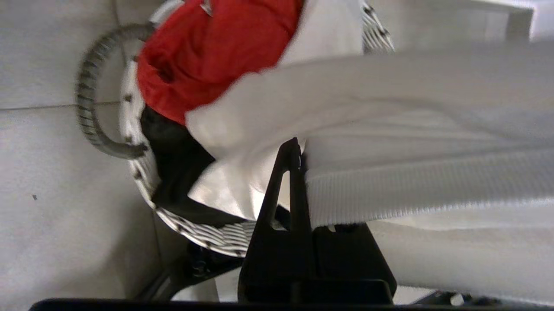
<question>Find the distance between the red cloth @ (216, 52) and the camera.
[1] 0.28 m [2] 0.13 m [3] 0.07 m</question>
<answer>[1]</answer>
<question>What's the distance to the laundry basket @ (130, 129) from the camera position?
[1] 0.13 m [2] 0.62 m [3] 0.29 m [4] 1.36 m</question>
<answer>[3]</answer>
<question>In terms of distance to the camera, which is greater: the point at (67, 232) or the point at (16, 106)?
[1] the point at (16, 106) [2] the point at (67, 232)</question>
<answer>[2]</answer>
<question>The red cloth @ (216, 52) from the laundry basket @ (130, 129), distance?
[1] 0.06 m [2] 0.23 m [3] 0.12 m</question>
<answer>[3]</answer>
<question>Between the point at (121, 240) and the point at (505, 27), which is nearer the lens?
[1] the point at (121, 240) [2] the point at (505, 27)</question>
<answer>[1]</answer>
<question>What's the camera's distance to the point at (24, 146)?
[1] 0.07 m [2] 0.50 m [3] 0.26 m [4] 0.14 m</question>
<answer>[2]</answer>
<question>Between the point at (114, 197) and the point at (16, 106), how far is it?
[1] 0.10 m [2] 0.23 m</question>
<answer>[2]</answer>
